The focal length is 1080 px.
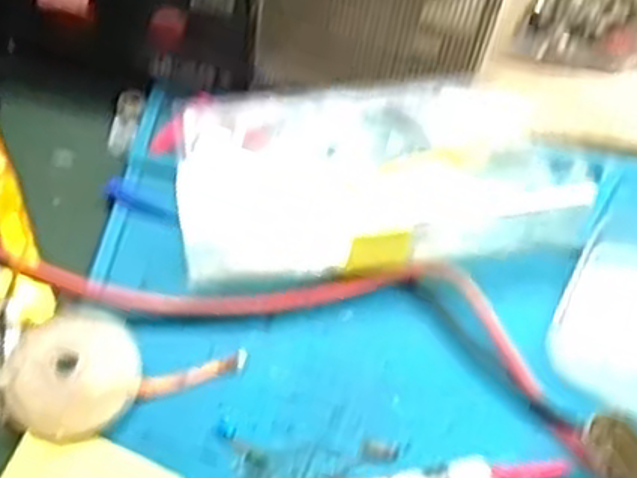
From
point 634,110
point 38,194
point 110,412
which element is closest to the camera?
point 110,412

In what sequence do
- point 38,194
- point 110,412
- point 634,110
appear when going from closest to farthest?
point 110,412 → point 38,194 → point 634,110

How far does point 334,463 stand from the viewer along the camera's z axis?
346mm

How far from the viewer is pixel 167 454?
34.1 cm

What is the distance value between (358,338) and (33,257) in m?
0.12

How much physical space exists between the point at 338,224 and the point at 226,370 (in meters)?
0.06

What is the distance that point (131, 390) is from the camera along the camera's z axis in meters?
0.34

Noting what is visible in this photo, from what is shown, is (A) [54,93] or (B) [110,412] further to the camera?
(A) [54,93]

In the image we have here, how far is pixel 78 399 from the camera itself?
339 mm

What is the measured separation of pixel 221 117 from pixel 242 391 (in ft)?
0.30

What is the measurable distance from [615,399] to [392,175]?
0.10 metres

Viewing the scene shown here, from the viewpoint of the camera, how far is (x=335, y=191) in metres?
0.36

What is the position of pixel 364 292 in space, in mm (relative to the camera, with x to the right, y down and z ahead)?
(15, 18, 370)

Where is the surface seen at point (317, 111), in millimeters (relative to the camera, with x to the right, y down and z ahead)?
(0, -43, 364)

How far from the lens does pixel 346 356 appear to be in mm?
361

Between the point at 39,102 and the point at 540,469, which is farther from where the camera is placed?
the point at 39,102

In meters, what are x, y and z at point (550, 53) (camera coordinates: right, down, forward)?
(0.090, -0.072, 0.424)

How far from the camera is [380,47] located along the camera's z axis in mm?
380

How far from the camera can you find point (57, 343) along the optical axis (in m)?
0.34

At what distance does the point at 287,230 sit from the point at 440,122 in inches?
2.51

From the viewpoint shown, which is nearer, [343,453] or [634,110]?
[343,453]

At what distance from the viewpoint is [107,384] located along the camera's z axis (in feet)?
1.12
